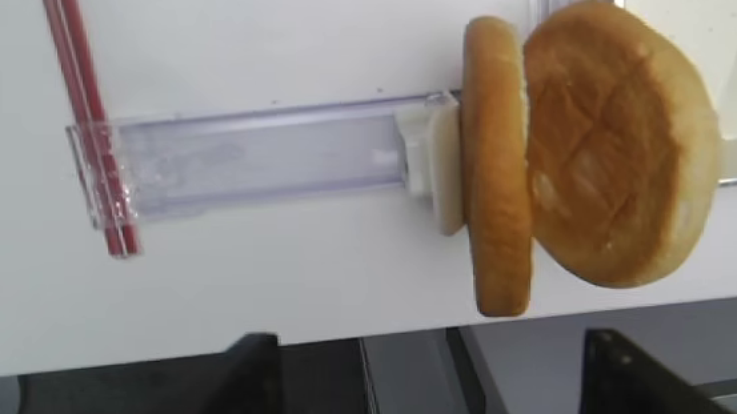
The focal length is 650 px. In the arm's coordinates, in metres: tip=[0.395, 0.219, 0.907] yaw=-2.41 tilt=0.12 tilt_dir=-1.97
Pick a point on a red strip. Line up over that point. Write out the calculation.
Red strip: at (116, 237)
Spot straight below the gripper: (387, 186)
Offset right in the picture ≈ -0.103 m
Offset up in the picture ≈ -0.018 m
Picture right, in the arm's axes = (cos(yaw), sin(yaw)) = (cos(-2.41), sin(-2.41)) = (-0.744, -0.668)
Picture up, in the arm's axes = (-sin(yaw), cos(yaw)) = (0.668, -0.744)
Move = offset right * picture right + offset up * picture up = -0.103 * (-0.744, -0.668) + (-0.018) * (0.668, -0.744) = (0.065, 0.082) m
Goal = tip + move = (0.395, 0.219) + (0.065, 0.082) = (0.460, 0.301) m
Distance to move = sqrt(0.065^2 + 0.082^2) = 0.105 m
Lined up to begin with (within 0.02 m)? 0.105 >= 0.02, so no
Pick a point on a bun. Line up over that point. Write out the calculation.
Bun: at (627, 141)
Spot straight below the gripper: (387, 186)
Offset right in the picture ≈ 0.064 m
Offset up in the picture ≈ 0.030 m
Picture right, in the arm's axes = (cos(yaw), sin(yaw)) = (cos(-2.41), sin(-2.41)) = (-0.744, -0.668)
Picture up, in the arm's axes = (-sin(yaw), cos(yaw)) = (0.668, -0.744)
Move = offset right * picture right + offset up * picture up = 0.064 * (-0.744, -0.668) + 0.030 * (0.668, -0.744) = (-0.028, -0.065) m
Goal = tip + move = (0.395, 0.219) + (-0.028, -0.065) = (0.367, 0.154) m
Distance to move = sqrt((-0.028)^2 + (-0.065)^2) = 0.071 m
Lined up to begin with (within 0.02 m)? 0.071 >= 0.02, so no
